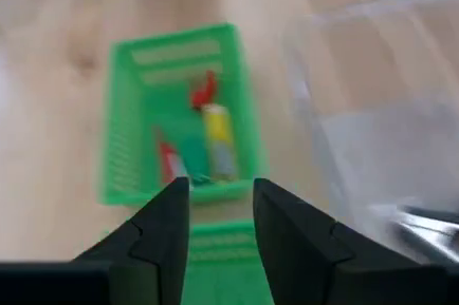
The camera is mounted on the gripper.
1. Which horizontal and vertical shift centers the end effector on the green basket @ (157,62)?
left by 4.4 cm / up by 0.7 cm
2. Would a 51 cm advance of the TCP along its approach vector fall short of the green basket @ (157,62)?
no
